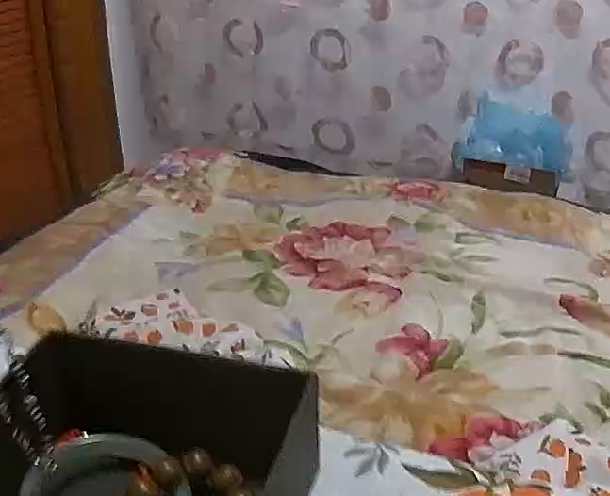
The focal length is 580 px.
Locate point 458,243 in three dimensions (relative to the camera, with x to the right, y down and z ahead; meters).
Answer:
(0.294, -0.015, 1.100)

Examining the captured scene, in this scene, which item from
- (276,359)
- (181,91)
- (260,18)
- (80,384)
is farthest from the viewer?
(181,91)

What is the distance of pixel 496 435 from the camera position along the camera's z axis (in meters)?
0.613

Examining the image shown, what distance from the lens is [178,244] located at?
1.114m

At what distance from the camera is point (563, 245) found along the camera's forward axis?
3.618ft

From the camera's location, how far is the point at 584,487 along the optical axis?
1.725ft

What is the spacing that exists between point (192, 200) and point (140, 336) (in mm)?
561

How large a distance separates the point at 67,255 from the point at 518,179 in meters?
1.315

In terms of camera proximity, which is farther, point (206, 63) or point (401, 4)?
point (206, 63)

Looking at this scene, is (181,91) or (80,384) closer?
(80,384)

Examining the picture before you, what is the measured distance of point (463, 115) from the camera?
1.917 m

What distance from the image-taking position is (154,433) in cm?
24.0

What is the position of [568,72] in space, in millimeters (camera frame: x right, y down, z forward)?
(850, -622, 1728)

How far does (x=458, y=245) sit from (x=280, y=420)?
929 mm

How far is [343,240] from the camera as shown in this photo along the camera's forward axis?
1.115 metres

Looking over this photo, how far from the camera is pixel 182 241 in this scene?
1.124 m

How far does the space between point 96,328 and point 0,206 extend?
0.531 meters

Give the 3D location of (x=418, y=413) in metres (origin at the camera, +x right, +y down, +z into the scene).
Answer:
(0.133, 0.189, 0.648)

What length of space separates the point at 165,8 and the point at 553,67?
1.384 m

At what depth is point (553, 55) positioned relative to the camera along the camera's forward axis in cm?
172.9

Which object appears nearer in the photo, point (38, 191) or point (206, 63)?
point (38, 191)

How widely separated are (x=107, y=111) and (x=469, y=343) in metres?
1.841

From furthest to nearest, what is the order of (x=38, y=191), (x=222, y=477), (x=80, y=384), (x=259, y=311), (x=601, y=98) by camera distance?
(x=601, y=98) > (x=38, y=191) > (x=259, y=311) > (x=80, y=384) > (x=222, y=477)
